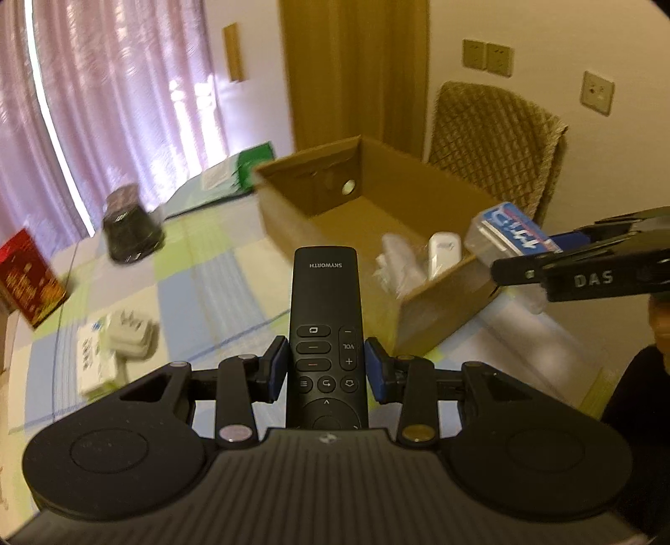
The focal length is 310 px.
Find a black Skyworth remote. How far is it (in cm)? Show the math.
Pixel: (325, 310)
Edge pixels: (289, 338), (363, 338)
Size in pixels = 363 - 289 = 74 px
Actual size ≈ 3.7 cm
Depth = focal length · actual size / size in pixels = 310 · 3.7 / 74 = 15.5 cm
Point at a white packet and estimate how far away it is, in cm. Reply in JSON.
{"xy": [96, 361], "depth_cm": 31.9}
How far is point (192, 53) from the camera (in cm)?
105.8
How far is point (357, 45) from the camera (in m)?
0.68
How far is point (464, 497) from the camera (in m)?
0.04
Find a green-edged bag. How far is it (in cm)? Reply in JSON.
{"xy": [235, 176], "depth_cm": 61.6}
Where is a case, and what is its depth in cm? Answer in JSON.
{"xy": [507, 235], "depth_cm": 19.0}
